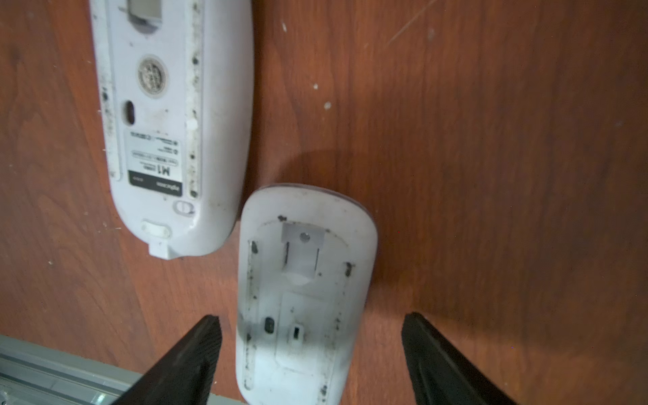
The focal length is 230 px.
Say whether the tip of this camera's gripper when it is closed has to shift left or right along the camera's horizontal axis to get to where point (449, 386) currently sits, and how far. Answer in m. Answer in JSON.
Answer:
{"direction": "right", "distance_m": 0.044}

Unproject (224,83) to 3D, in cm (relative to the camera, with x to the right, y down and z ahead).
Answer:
(-3.0, -3.7, 7.8)

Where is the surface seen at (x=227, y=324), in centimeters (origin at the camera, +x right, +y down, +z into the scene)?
(-5.2, 7.1, 13.7)

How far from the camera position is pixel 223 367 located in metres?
0.151

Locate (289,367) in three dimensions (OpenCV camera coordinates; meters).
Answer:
(-0.010, 0.065, 0.094)

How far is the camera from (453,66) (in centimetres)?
7.9

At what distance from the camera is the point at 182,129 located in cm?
8.1

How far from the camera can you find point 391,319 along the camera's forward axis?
0.375 ft

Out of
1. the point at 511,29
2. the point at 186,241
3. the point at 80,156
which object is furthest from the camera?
the point at 80,156

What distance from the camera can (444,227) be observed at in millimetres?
95

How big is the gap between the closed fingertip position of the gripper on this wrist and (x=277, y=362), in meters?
0.021

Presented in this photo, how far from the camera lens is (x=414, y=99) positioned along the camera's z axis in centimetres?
8.4

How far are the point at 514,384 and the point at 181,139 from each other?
18.2 centimetres

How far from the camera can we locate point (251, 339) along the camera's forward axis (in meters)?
0.095

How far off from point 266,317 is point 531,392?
0.134 metres

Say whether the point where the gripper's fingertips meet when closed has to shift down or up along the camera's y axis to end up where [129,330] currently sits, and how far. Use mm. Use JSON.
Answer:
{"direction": "down", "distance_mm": 36}

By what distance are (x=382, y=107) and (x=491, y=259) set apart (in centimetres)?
7.5

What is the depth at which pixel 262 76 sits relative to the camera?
0.092 meters

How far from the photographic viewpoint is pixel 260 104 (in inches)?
3.76

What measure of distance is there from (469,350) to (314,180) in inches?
4.27

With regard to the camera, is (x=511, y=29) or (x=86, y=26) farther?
(x=86, y=26)

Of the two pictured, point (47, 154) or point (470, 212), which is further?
point (47, 154)

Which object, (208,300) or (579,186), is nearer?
(579,186)

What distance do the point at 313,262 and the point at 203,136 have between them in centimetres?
5.8

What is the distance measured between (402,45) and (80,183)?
0.176 m

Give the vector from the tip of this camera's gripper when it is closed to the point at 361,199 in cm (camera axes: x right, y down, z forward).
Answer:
(2.0, -5.0, 0.3)

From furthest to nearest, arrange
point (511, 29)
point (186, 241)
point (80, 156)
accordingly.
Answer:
1. point (80, 156)
2. point (186, 241)
3. point (511, 29)
